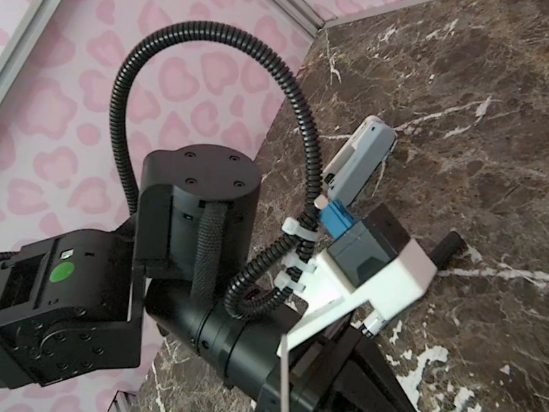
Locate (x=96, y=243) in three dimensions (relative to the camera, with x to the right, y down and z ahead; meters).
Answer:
(-0.115, 0.022, 0.300)

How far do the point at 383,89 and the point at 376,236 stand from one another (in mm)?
421

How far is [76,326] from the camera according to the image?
0.263 metres

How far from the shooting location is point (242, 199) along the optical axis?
9.97 inches

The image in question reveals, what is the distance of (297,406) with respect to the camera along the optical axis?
0.236 meters

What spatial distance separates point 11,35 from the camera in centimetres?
64.4

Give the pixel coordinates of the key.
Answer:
(283, 383)

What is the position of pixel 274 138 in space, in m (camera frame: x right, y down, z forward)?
(0.001, -0.110, 0.787)

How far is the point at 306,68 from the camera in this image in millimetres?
810

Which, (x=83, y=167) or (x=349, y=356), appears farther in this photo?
(x=83, y=167)

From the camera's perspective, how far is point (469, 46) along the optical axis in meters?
0.508

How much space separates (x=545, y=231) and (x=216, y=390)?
1.425ft

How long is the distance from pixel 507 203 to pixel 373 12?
424 mm

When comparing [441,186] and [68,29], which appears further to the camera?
[68,29]

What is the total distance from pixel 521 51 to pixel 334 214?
32.8 centimetres

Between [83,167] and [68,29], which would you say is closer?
[68,29]

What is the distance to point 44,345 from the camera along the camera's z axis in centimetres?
26.6

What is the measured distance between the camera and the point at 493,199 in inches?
15.88
